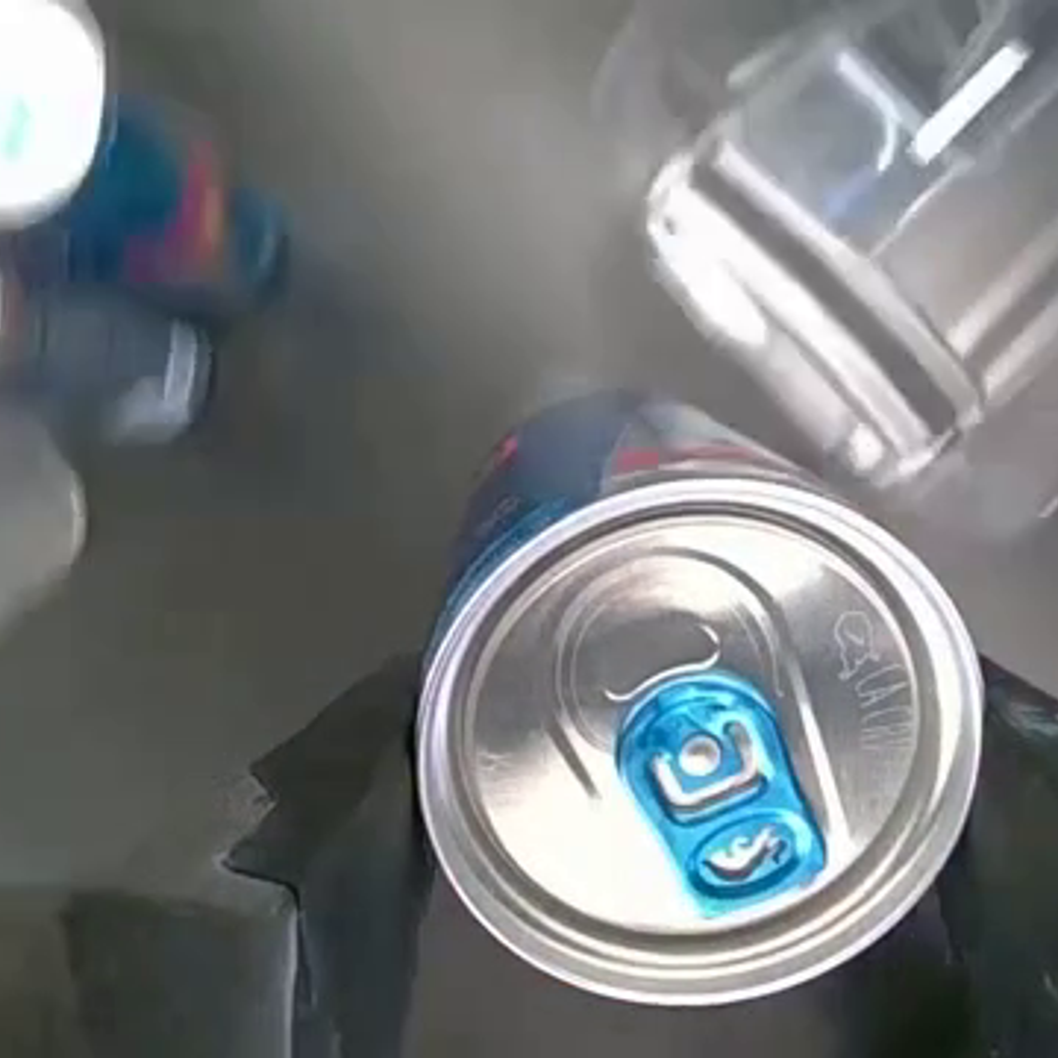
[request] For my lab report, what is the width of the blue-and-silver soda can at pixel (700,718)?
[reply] 4.7 centimetres
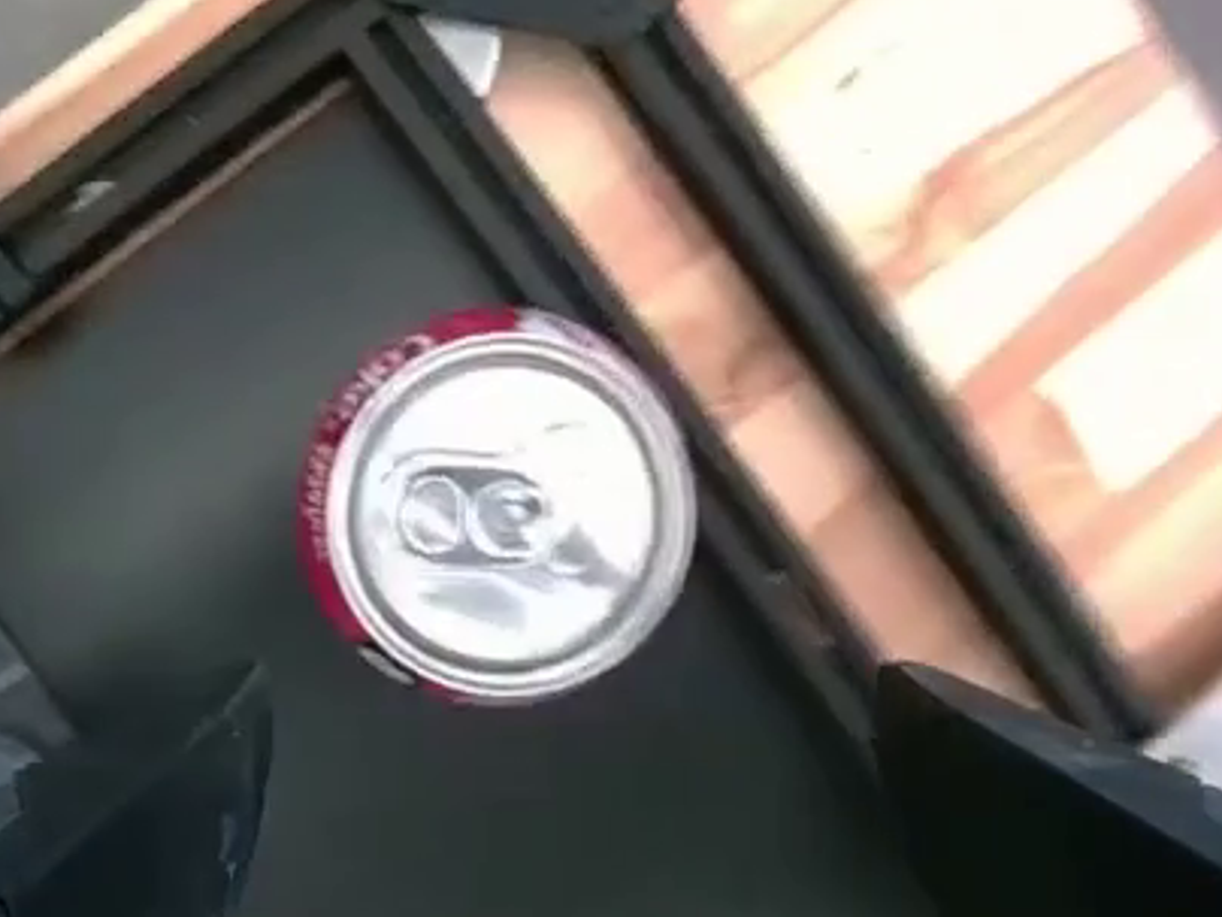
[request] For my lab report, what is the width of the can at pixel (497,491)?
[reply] 5.7 centimetres
